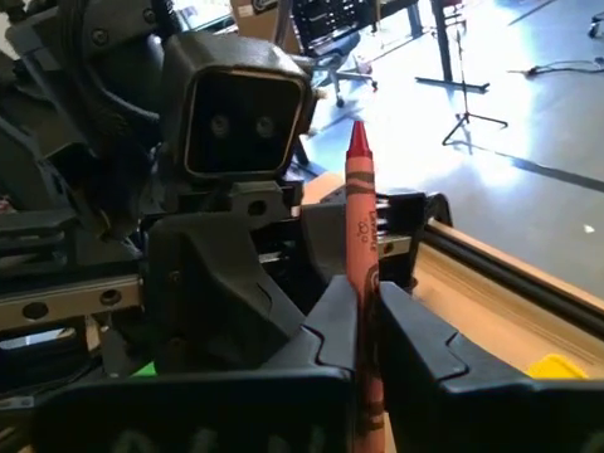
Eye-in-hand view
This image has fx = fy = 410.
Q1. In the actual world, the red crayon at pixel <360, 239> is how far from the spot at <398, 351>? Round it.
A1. 0.03 m.

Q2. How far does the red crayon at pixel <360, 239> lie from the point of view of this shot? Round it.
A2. 0.10 m.

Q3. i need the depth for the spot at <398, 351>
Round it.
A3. 0.08 m.

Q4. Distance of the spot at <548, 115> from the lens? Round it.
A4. 2.34 m.

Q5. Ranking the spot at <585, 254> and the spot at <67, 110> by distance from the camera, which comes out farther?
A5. The spot at <585, 254>.

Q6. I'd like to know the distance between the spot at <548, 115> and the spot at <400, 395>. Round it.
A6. 2.79 m.

